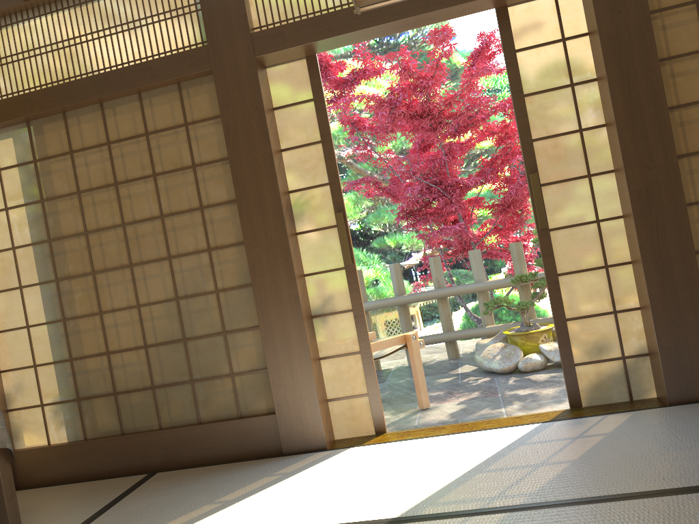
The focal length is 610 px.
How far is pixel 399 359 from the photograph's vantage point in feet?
23.4

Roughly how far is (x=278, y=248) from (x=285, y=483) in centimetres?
124

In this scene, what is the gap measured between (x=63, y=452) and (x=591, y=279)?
3.28m

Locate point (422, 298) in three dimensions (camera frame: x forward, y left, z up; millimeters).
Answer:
(5912, -710, -357)

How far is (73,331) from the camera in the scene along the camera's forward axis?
3733 millimetres

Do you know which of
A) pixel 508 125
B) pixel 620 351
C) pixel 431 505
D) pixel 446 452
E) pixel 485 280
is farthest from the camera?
pixel 508 125

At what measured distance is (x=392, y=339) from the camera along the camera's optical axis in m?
4.22

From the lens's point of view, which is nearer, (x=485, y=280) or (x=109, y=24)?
(x=109, y=24)

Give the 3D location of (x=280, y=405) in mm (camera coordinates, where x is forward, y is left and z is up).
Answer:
(3407, 386, -809)

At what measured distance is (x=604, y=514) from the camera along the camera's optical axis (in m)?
2.04

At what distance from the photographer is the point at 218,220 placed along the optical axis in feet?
11.6

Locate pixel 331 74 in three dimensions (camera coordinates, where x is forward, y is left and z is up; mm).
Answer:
(6753, 202, 2098)

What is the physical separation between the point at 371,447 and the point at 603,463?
122cm

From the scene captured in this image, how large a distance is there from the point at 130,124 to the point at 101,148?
235mm

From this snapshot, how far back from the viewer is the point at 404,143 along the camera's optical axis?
9.55 meters

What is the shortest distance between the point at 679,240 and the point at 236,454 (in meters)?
2.65

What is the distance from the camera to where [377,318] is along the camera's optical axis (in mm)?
9542

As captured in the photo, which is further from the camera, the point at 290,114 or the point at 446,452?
the point at 290,114

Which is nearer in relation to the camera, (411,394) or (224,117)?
(224,117)

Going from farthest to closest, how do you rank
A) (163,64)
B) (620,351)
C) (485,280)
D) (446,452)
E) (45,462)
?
(485,280) > (45,462) > (163,64) > (620,351) > (446,452)

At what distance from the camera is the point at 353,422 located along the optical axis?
3.54 meters

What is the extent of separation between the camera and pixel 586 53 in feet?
10.7

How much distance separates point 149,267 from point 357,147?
3861mm
